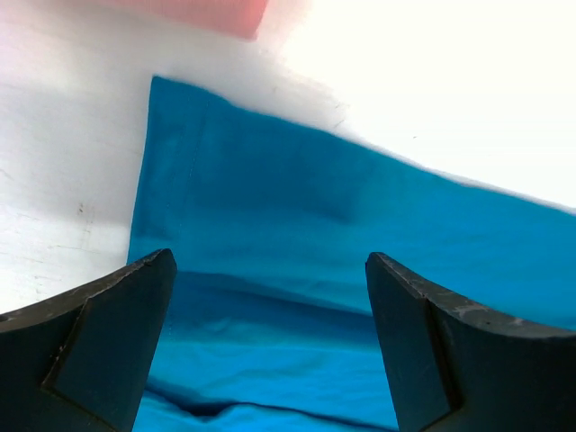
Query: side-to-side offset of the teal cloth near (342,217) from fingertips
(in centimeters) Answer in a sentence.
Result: To line the gripper up with the teal cloth near (342,217), it needs to move 3.4 centimeters to the right.
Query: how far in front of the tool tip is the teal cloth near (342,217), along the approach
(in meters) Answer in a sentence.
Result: The along-axis distance from the fingertips to the teal cloth near (342,217) works out to 0.024 meters.
